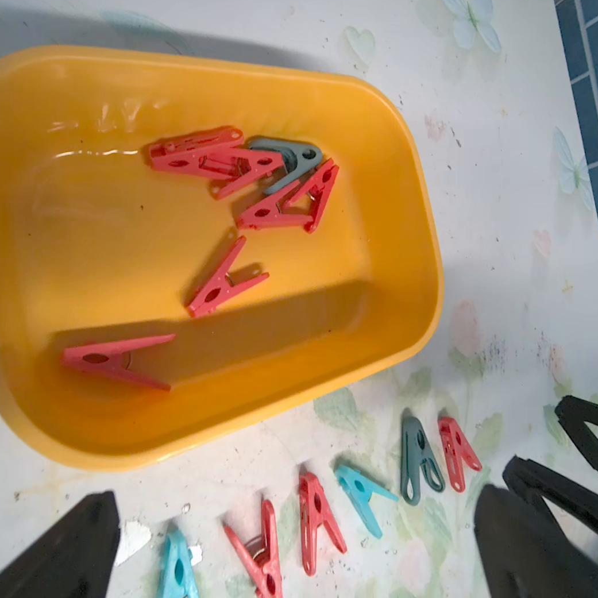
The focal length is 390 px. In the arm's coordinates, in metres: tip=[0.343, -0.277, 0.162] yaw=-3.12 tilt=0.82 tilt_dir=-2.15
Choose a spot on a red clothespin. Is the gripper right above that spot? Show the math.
Red clothespin: at (317, 515)
Spot straight below the gripper: (195, 432)
Offset right in the picture ≈ 0.099 m
Offset up in the picture ≈ -0.066 m
Picture right, in the arm's axes = (cos(yaw), sin(yaw)) = (cos(-3.12), sin(-3.12)) = (-1.000, -0.022)
Picture up, in the arm's axes = (-sin(yaw), cos(yaw)) = (0.022, -1.000)
Move = offset right × picture right + offset up × picture up = 0.099 × (-1.000, -0.022) + (-0.066) × (0.022, -1.000) = (-0.100, 0.064) m
New position = tip + move = (0.343, -0.277) + (-0.100, 0.064) = (0.243, -0.213) m
Distance to move = √((-0.100)² + 0.064²) = 0.119 m
Lined up (within 0.02 m)? 0.119 ≥ 0.02, so no
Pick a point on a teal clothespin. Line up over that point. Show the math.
Teal clothespin: at (355, 484)
Spot straight below the gripper: (195, 432)
Offset right in the picture ≈ 0.136 m
Offset up in the picture ≈ -0.056 m
Picture right, in the arm's axes = (cos(yaw), sin(yaw)) = (cos(-3.12), sin(-3.12)) = (-1.000, -0.022)
Picture up, in the arm's axes = (-sin(yaw), cos(yaw)) = (0.022, -1.000)
Move = offset right × picture right + offset up × picture up = 0.136 × (-1.000, -0.022) + (-0.056) × (0.022, -1.000) = (-0.137, 0.053) m
New position = tip + move = (0.343, -0.277) + (-0.137, 0.053) = (0.206, -0.224) m
Distance to move = √((-0.137)² + 0.053²) = 0.147 m
Lined up already (within 0.02 m)? 0.147 ≥ 0.02, so no
